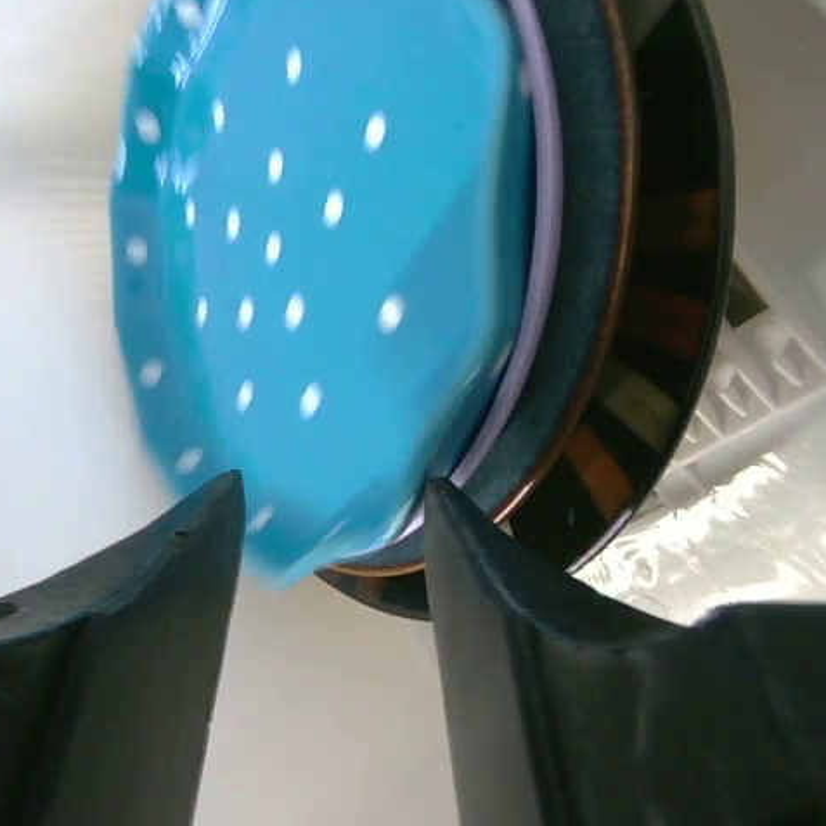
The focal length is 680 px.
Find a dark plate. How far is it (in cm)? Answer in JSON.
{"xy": [627, 432], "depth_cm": 14.7}
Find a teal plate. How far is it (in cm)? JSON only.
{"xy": [319, 201], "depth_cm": 17.9}
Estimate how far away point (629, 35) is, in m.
0.129
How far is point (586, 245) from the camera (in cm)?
13.6
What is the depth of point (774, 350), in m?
0.166
